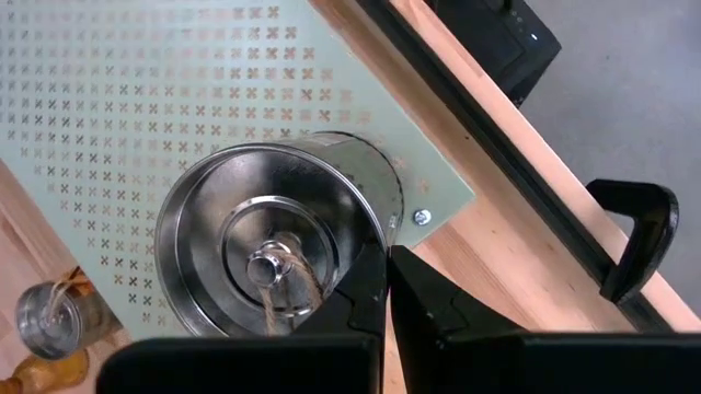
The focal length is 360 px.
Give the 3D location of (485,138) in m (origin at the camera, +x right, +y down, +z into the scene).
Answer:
(0.113, -0.051, 0.309)

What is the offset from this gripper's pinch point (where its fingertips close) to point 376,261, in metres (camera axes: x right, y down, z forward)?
(-0.005, -0.002, -0.017)

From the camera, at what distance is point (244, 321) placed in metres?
0.131

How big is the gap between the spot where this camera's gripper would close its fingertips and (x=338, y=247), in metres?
0.018

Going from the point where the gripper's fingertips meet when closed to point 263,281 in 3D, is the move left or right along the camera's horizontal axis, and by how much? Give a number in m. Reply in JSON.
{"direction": "left", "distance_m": 0.040}

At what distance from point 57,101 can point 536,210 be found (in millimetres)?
379

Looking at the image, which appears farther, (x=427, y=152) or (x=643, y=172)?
(x=643, y=172)

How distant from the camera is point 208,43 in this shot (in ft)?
0.688

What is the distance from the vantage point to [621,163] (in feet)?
3.296

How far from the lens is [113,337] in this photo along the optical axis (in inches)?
16.93

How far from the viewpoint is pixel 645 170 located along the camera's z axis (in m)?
0.994

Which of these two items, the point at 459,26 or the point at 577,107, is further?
the point at 577,107

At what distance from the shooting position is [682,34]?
95.6 centimetres

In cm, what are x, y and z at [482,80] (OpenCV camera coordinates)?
(11.1, -10.4, 31.3)

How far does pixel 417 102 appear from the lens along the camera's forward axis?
0.335 m

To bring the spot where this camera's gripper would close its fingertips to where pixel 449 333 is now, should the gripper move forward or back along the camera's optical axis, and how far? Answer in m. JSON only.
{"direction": "back", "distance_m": 0.051}

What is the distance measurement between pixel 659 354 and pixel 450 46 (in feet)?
1.061

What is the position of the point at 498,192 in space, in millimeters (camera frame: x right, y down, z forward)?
(131, -5, 326)

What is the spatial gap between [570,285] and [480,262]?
8.0 cm

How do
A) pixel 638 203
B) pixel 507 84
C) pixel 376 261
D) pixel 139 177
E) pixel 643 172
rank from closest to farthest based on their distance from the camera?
pixel 376 261 → pixel 139 177 → pixel 638 203 → pixel 507 84 → pixel 643 172

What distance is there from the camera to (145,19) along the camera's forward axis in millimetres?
217

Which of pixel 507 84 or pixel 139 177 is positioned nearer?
pixel 139 177

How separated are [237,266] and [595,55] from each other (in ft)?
3.977

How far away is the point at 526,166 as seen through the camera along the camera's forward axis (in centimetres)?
30.3

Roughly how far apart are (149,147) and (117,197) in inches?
1.64

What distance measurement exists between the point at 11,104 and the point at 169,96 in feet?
0.411

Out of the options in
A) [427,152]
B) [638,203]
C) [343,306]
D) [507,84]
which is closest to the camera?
[343,306]
